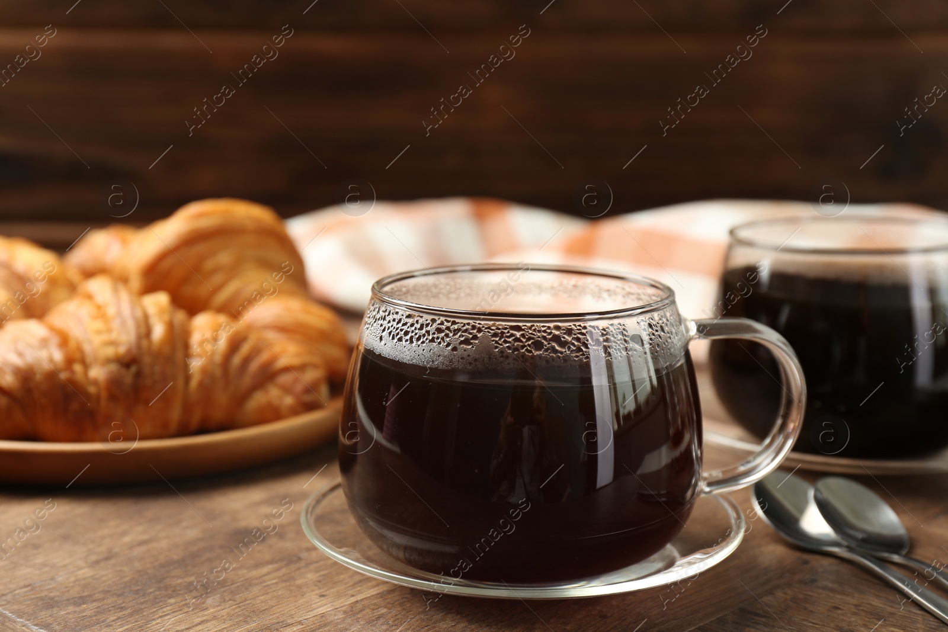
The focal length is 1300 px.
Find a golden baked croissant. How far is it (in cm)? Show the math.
Location: (222, 270)
Edge pixels: (89, 232), (341, 323)
Size in the image = sqrt((341 - 89)**2 + (323 - 232)**2) = 268 px
Physical size ~ 10.5 cm
Distance from the camera = focal length * physical size / size in the image = 1300 * 10.5 / 268 = 50.9 cm
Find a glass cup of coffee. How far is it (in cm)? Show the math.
Location: (533, 423)
Edge pixels: (339, 430), (802, 407)
Size in the image = sqrt((802 - 339)**2 + (430 - 407)**2) = 464 px
Physical size ~ 10.7 cm
Distance from the camera = focal length * physical size / size in the image = 1300 * 10.7 / 464 = 30.0 cm
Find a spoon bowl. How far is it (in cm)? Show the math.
Location: (860, 516)
Edge pixels: (816, 483), (908, 551)
Size in the image = sqrt((908 - 816)**2 + (551 - 483)**2) = 114 px
Physical size ~ 3.0 cm
Distance from the camera = focal length * physical size / size in the image = 1300 * 3.0 / 114 = 34.2 cm
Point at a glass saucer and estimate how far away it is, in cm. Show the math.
Location: (649, 573)
Edge pixels: (307, 535), (728, 554)
Size in the image = sqrt((728 - 307)**2 + (554 - 535)**2) = 421 px
Physical size ~ 10.2 cm
Distance from the camera = focal length * physical size / size in the image = 1300 * 10.2 / 421 = 31.5 cm
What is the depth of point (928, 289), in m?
0.373
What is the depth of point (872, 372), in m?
0.371
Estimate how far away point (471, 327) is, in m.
0.296
